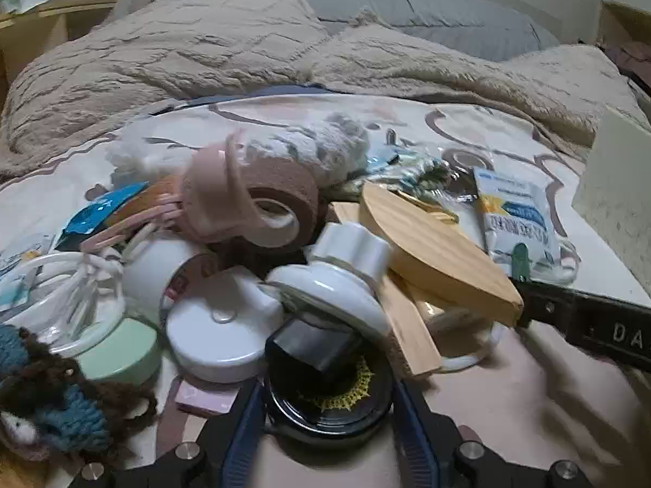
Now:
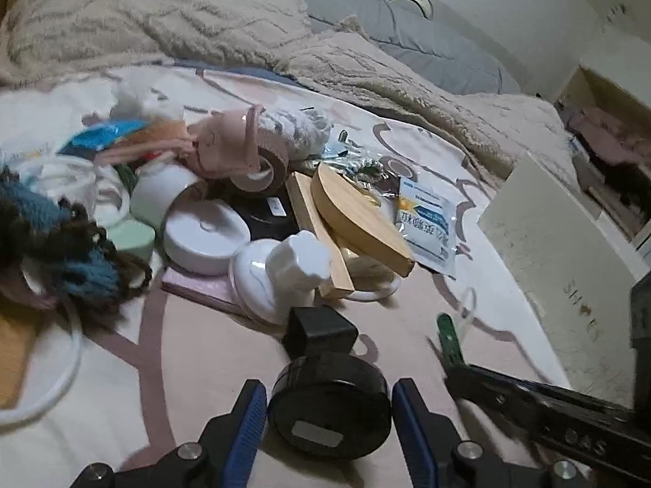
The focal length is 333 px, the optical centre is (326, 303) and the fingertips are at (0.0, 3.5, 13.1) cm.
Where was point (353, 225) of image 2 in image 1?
[425, 267]
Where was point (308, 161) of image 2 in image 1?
[349, 182]
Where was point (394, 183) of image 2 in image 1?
[468, 181]
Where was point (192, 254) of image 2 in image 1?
[199, 365]
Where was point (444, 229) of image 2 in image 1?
[542, 226]
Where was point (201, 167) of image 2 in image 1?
[196, 232]
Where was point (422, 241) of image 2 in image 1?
[522, 249]
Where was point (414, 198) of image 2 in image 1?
[497, 193]
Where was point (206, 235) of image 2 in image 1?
[218, 331]
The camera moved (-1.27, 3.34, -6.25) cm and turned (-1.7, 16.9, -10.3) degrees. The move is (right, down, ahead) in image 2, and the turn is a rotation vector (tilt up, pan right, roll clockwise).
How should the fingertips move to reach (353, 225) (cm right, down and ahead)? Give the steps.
In image 1: (425, 267)
Lens distortion: small
Without the rotation = (425, 267) rotated by (1.7, -16.9, 10.3) degrees = (330, 268)
Shift in y = 268 − 225 = 43 px
Pixels from centre = 268 − 303 = -35 px
Depth = (focal length × move down − pixels from centre × move ahead) ÷ shift = (333 × 3.34 − (-35) × (-6.25)) ÷ 43 = (1112.22 − 218.75) ÷ 43 = 893.47 ÷ 43 = 20.8 cm
Right of the camera ≈ 1.7 cm
Down from the camera ≈ -5.0 cm
Offset = (right, down, depth) − fingertips = (1.7, -5.0, 20.8) − (0.0, 3.5, 13.1) = (1.7, -8.5, 7.7) cm
Between the fingers? no
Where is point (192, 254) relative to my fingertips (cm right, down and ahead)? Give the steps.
In image 1: (199, 365)
Lens distortion: small
Without the rotation = (199, 365) rotated by (1.7, -16.9, 10.3) degrees = (59, 328)
Shift in x = 59 − 192 = -133 px
Pixels from centre = 59 − 326 = -267 px
Depth = (focal length × move right − pixels from centre × move ahead) ÷ shift = (333 × (-1.27) − (-267) × (-6.25)) ÷ (-133) = (-422.91 − 1668.75) ÷ (-133) = -2091.66 ÷ (-133) = 15.7 cm
Right of the camera ≈ -6.8 cm
Down from the camera ≈ -2.5 cm
Offset = (right, down, depth) − fingertips = (-6.8, -2.5, 15.7) − (0.0, 3.5, 13.1) = (-6.8, -6.0, 2.6) cm
Between the fingers? no
